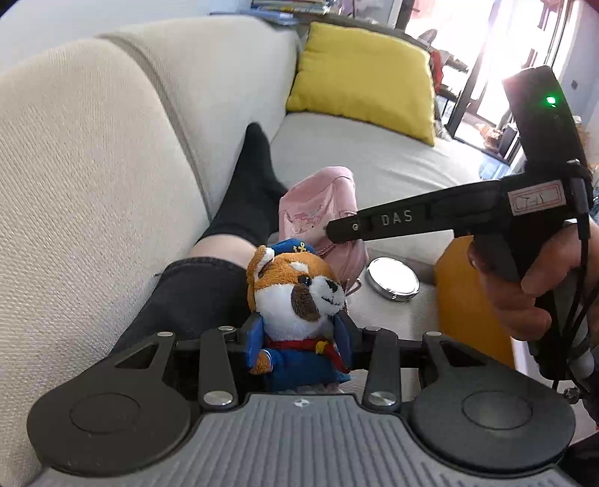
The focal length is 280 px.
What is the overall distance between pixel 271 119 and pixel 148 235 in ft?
1.46

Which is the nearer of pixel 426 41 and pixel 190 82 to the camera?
pixel 190 82

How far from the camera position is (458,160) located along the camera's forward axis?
0.73 meters

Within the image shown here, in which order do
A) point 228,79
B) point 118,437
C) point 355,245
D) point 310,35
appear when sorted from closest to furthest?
point 118,437
point 355,245
point 228,79
point 310,35

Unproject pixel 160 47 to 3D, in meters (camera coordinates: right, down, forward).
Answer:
(-0.182, -0.255, 0.251)

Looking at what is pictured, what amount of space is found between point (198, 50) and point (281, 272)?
1.242 feet

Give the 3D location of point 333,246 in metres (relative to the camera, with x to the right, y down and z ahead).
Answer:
(0.021, -0.001, 0.203)

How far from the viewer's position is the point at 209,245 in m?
0.27

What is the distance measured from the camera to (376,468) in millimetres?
38

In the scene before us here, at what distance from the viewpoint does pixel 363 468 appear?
3.8 centimetres

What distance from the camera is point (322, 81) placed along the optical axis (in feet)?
2.32

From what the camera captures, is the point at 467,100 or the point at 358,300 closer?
the point at 358,300

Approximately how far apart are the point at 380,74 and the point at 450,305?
2.383 feet

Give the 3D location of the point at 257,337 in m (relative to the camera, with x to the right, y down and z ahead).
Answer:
(-0.020, 0.040, 0.119)

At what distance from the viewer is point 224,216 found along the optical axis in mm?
324

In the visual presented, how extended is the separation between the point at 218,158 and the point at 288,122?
350mm

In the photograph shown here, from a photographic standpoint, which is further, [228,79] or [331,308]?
[228,79]

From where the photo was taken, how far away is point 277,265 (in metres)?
0.15

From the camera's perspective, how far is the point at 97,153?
18.4 centimetres

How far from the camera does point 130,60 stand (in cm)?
21.6

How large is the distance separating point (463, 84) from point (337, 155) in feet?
7.28

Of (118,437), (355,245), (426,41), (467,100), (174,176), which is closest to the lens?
(118,437)

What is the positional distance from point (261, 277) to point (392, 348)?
8.8 cm
